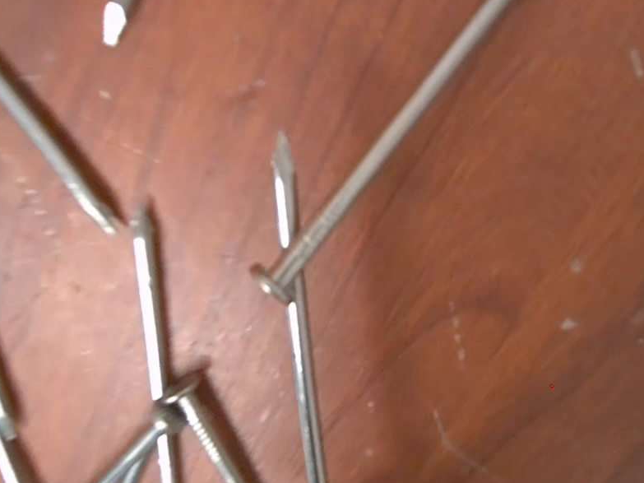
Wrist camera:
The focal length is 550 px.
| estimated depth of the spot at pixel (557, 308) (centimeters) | 8.7 |
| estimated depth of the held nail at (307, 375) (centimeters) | 9.4 |
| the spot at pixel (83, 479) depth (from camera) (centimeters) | 10.9 |
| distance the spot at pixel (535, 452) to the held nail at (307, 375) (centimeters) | 4.2 |
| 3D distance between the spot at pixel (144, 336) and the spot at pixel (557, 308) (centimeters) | 7.0 |
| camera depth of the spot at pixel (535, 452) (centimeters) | 9.3 |
